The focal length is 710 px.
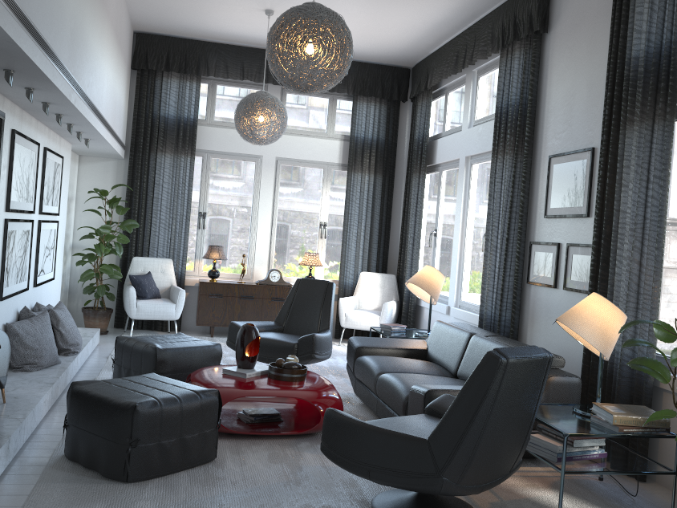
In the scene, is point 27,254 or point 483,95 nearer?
point 27,254

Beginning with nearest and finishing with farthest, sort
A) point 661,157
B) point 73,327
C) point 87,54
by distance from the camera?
point 661,157 → point 87,54 → point 73,327

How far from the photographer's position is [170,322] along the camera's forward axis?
8049 mm

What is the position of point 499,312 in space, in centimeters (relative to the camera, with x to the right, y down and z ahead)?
(128, 46, 564)

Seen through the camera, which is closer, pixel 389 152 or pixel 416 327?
pixel 416 327

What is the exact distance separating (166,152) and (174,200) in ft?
1.76

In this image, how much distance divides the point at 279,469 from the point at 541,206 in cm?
292

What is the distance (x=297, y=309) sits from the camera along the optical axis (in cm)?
620

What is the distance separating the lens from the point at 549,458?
3295mm

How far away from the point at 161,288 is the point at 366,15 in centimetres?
362

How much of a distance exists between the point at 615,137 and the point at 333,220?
15.0 ft

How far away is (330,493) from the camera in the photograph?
10.9ft

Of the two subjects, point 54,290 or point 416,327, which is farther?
point 416,327

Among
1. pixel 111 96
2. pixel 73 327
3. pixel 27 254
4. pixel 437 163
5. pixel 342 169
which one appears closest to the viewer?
pixel 27 254

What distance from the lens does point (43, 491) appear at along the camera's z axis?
3118 mm

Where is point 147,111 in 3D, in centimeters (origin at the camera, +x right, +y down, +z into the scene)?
(-212, -159, 791)

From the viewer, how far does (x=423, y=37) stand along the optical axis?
7217 millimetres

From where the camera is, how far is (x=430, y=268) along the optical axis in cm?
606

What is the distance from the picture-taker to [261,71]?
8080mm

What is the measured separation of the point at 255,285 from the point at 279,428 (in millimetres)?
3630

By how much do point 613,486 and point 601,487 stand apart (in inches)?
3.1

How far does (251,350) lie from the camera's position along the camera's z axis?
4570 millimetres

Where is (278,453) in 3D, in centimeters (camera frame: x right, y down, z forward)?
(-32, 108, 386)
